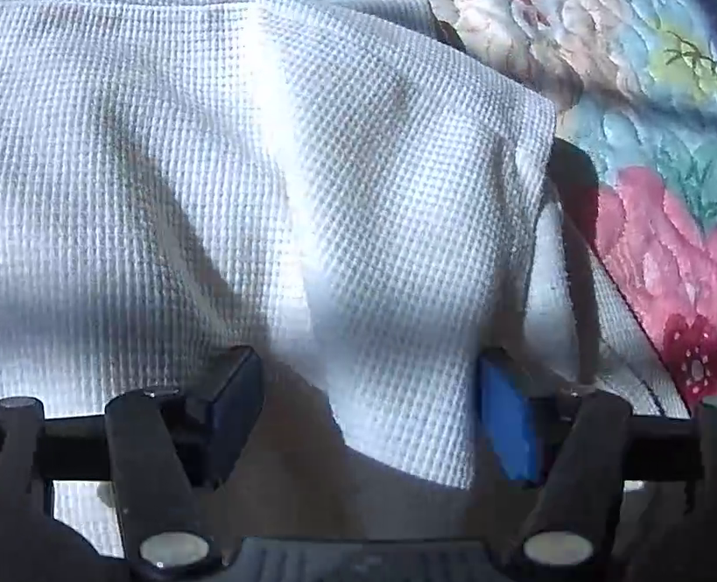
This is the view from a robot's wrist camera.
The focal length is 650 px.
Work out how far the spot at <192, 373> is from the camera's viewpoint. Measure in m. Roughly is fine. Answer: Approx. 0.14 m
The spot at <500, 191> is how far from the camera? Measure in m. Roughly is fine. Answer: Approx. 0.18 m
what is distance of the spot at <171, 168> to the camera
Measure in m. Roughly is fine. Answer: Approx. 0.16 m
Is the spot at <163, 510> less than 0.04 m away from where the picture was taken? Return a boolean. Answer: False
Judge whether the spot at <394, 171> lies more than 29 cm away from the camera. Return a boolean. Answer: False
